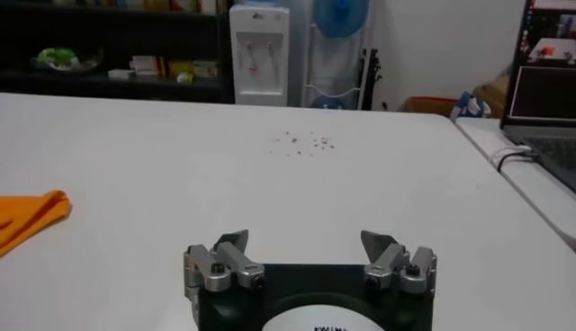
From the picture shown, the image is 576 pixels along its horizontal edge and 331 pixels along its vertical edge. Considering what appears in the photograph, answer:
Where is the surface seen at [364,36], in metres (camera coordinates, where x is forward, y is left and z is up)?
(1.771, -0.434, 0.789)

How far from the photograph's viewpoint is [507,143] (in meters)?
0.555

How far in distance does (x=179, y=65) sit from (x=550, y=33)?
1766 millimetres

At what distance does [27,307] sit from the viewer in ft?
0.880

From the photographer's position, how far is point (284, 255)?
0.327m

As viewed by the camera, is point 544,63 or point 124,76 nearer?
point 544,63

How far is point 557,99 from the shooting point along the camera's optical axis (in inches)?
22.53

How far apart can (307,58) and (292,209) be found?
160.1 centimetres

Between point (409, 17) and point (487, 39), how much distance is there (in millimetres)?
502

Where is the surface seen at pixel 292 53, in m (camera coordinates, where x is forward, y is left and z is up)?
(1.835, -0.004, 0.711)

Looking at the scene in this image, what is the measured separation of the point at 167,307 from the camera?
10.74 inches

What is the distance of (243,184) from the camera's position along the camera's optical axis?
42.8cm

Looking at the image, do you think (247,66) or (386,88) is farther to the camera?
(386,88)

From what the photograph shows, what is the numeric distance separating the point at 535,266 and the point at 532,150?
27.3 centimetres

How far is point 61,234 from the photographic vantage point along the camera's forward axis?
0.339 meters

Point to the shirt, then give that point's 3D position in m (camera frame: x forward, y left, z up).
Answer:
[27, 216], at (0.347, 0.310, -0.056)

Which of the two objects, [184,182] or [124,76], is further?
[124,76]

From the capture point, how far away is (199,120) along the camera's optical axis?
0.593 metres
